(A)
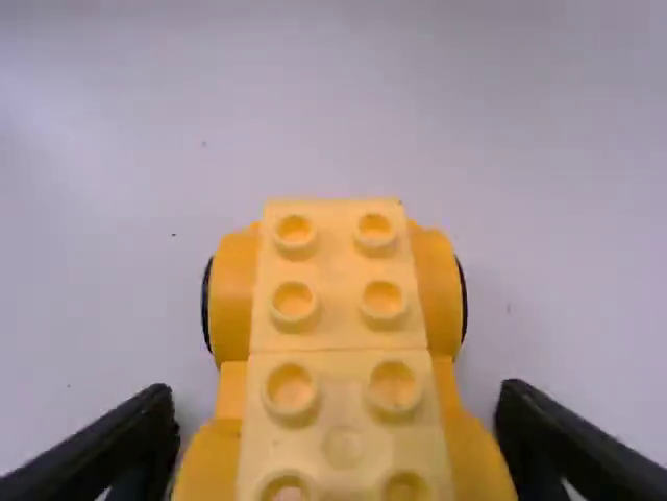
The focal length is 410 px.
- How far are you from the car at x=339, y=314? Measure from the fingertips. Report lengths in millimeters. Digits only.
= 31
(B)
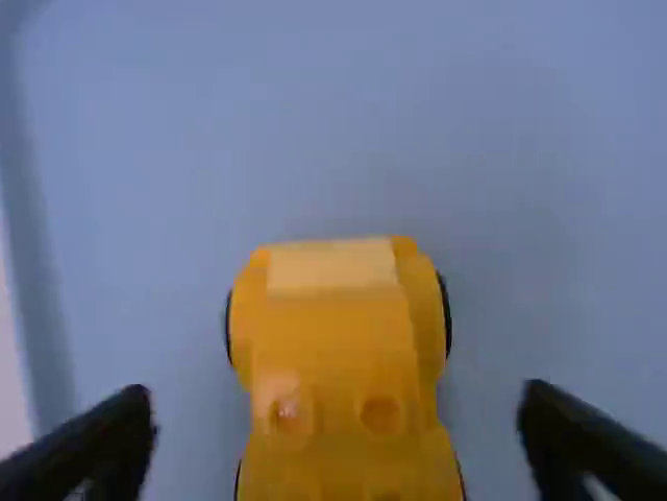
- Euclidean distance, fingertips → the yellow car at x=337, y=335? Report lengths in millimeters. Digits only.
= 23
